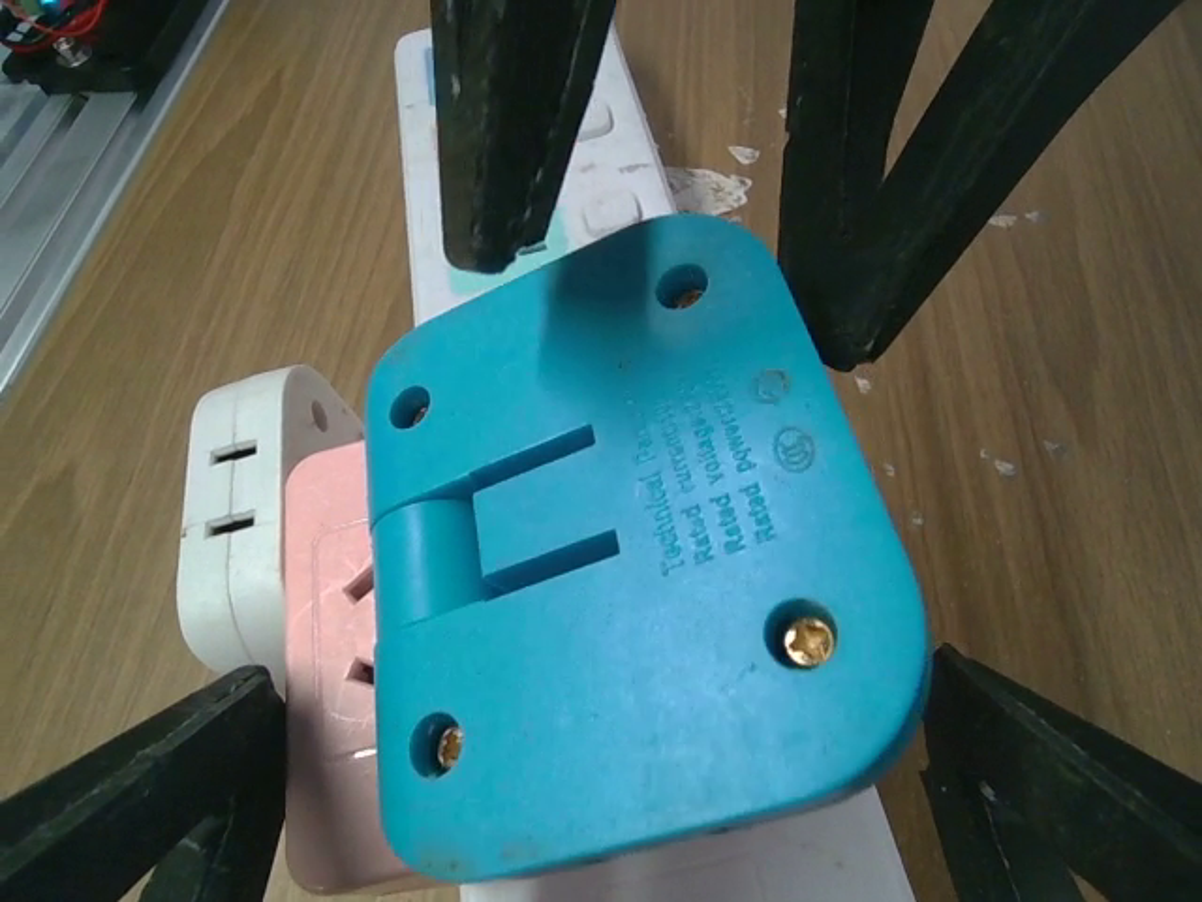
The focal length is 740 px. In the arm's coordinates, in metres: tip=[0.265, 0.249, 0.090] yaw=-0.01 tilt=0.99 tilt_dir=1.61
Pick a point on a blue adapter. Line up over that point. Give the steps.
Blue adapter: pixel (652, 624)
Where the gripper would land: (607, 706)
Error right in the picture ≈ 0.006 m
Error up in the picture ≈ 0.000 m
Picture right, in the arm's axes = (cos(yaw), sin(yaw)) = (cos(-0.01), sin(-0.01)) = (1.000, -0.010)
Picture up, in the arm's axes = (-sin(yaw), cos(yaw)) = (0.010, 1.000)
Move = error right · picture right + error up · picture up = 0.006 · (1.000, -0.010) + 0.000 · (0.010, 1.000) = (0.006, 0.000) m
Target = tip + move = (0.265, 0.249) + (0.006, 0.000) = (0.271, 0.249) m
Distance to move = √(0.006² + 0.000²) = 0.006 m
Lined up to begin with (within 0.02 m)? 0.006 < 0.02, so yes
